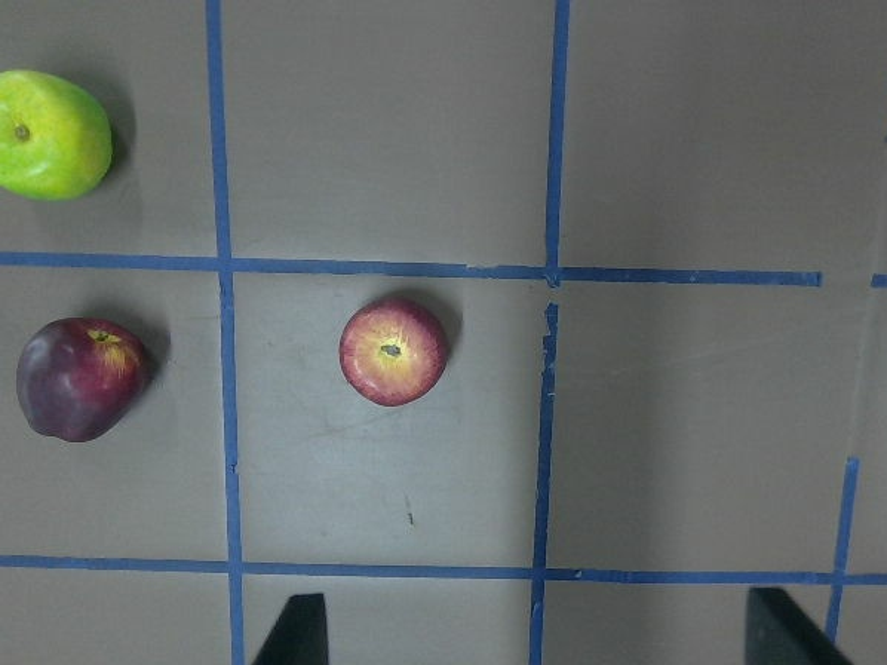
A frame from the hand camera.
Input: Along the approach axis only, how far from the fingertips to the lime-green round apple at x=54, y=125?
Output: Approx. 0.287 m.
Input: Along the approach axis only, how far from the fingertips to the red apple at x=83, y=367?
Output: Approx. 0.291 m.
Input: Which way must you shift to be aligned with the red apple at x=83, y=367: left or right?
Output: Left.
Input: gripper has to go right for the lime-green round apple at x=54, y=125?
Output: No.
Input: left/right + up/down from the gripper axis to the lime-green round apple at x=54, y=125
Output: Left: 0.280 m; up: 0.172 m.
